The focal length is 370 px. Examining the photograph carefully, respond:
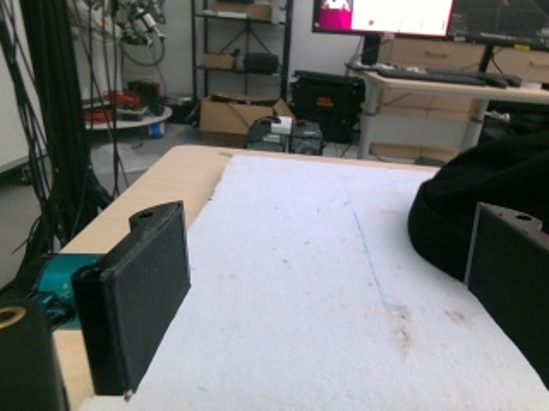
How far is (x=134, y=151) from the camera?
241.0 centimetres

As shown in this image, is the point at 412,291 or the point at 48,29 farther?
the point at 48,29

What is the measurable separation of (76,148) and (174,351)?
1.079 metres

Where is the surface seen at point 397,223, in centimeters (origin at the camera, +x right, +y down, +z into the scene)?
(10.7, 1.6, 32.0)

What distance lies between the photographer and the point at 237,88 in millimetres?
3211

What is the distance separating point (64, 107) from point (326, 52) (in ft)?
7.884

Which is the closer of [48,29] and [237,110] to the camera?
[48,29]

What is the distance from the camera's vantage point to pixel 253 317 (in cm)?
20.7

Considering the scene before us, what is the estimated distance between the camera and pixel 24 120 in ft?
2.855

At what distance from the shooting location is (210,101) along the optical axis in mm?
2549

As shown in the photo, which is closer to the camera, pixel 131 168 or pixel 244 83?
pixel 131 168

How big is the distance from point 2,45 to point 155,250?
1.009 meters

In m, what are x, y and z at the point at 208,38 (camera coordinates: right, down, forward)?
(-0.558, -1.419, 3.177)

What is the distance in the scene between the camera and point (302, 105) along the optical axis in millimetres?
2866

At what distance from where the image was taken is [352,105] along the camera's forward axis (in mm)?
2760

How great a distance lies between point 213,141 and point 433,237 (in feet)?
8.157

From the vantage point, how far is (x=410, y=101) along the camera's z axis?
246.8cm

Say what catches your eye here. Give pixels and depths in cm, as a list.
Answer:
- white foam mat [306, 257]: 26.5 cm
- black cap [546, 187]: 22.6 cm
